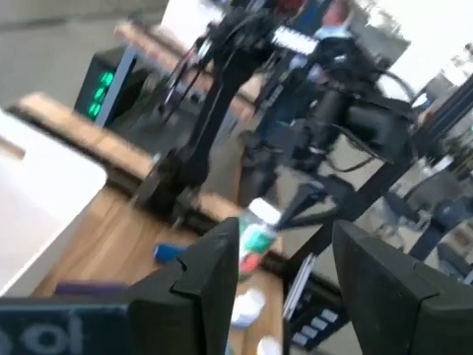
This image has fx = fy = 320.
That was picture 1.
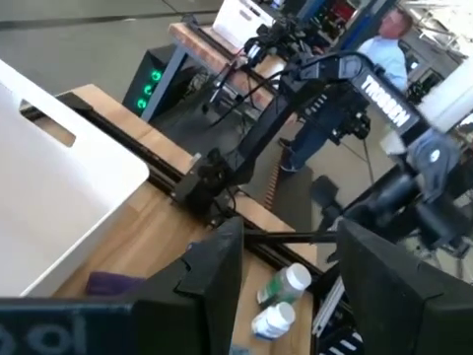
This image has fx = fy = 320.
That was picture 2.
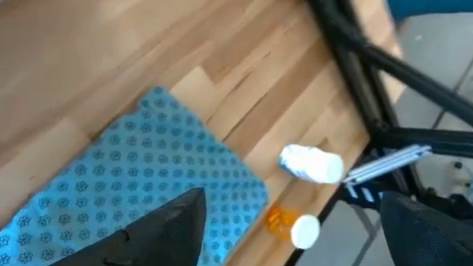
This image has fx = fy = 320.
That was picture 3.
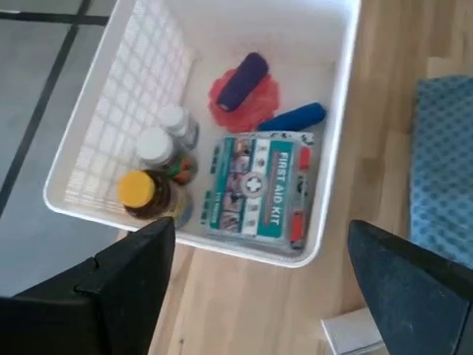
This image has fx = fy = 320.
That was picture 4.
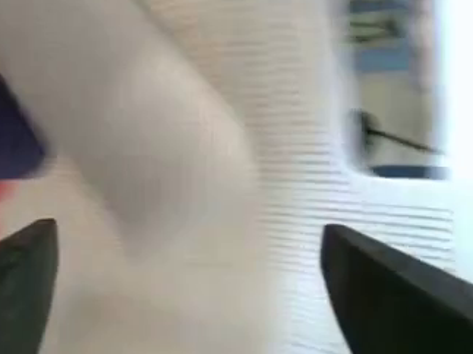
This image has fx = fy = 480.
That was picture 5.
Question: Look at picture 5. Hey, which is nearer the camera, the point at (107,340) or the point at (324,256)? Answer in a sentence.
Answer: That's the point at (324,256).

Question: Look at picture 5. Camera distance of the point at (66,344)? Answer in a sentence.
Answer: It's roughly 0.252 metres from the lens.

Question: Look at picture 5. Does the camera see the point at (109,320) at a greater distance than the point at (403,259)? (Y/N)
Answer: Y.

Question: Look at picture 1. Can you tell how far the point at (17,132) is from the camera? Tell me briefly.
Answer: 0.425 metres or so.

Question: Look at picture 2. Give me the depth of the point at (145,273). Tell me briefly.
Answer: Somewhere near 0.573 metres.

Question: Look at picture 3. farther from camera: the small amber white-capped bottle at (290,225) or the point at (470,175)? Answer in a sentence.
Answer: The point at (470,175) is the more distant one.

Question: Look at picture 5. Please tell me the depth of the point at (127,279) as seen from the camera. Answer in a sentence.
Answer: I'd estimate 0.275 metres.

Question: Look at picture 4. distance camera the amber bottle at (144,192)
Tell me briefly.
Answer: Around 0.411 metres.

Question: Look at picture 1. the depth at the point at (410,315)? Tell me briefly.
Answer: 0.060 metres, roughly.

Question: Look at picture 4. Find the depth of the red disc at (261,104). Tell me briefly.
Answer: Looks like 0.531 metres.

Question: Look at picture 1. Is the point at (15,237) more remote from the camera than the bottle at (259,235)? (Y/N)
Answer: Y.

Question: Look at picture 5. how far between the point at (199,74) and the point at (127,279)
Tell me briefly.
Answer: Straight line: 0.140 metres.

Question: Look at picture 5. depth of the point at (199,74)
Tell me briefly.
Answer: Estimated at 0.193 metres.

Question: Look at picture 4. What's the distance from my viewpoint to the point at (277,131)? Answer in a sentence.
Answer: The point at (277,131) sits about 0.487 metres away.

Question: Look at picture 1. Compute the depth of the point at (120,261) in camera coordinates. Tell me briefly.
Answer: Around 0.613 metres.

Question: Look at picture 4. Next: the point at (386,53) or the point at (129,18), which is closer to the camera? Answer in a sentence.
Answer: That's the point at (129,18).

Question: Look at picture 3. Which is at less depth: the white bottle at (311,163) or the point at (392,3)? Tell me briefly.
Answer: Should be the white bottle at (311,163).

